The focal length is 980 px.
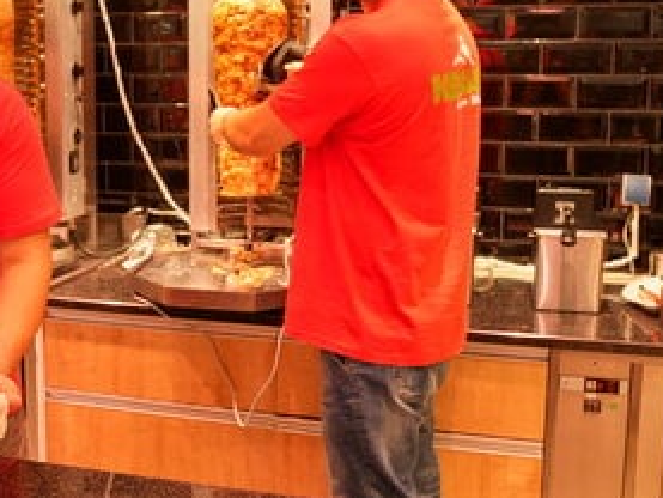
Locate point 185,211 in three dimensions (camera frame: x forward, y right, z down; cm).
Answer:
(346, -53, -13)

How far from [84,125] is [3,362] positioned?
1.72 m

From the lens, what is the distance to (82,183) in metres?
3.19

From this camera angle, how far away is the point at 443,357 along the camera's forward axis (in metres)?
2.25

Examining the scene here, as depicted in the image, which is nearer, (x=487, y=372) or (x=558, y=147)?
(x=487, y=372)

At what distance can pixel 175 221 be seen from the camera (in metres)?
3.51

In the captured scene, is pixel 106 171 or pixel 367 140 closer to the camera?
pixel 367 140

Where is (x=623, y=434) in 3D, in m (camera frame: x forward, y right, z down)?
(2.57, 0.71, 0.46)

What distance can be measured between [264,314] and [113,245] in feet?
3.28

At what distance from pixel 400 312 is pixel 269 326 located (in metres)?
0.58

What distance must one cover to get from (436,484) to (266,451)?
55 cm

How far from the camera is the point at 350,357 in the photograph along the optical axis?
2.24 meters

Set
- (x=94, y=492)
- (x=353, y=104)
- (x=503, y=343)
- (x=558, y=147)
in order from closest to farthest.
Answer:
(x=94, y=492), (x=353, y=104), (x=503, y=343), (x=558, y=147)

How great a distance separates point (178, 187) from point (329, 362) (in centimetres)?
144

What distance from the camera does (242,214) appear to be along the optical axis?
2.95 m

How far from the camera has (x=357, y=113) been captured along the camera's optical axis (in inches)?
83.9

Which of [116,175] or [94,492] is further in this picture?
[116,175]

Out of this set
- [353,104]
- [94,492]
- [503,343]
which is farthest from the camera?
[503,343]

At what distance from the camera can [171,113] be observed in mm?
3457

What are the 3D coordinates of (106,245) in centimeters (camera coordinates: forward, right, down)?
(344, -81, -1)

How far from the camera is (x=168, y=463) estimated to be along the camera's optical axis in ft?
9.27

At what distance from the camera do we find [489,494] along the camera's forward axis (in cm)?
266

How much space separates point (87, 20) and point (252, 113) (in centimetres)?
131
